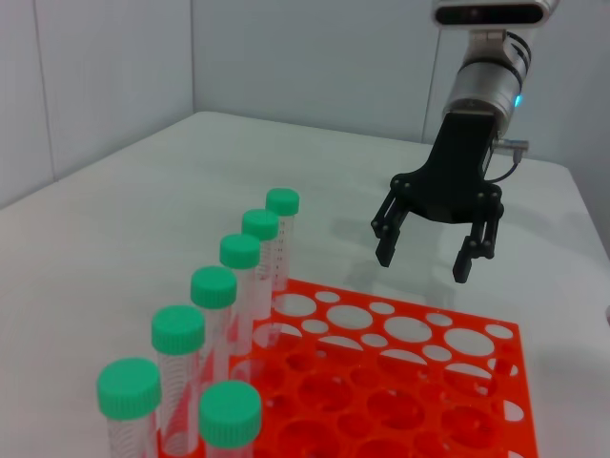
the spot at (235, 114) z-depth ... 98.3 centimetres
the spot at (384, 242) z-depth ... 48.3 centimetres
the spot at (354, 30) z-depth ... 88.2 centimetres
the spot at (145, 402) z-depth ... 19.6 centimetres
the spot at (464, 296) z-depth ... 50.6 centimetres
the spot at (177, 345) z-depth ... 22.6 centimetres
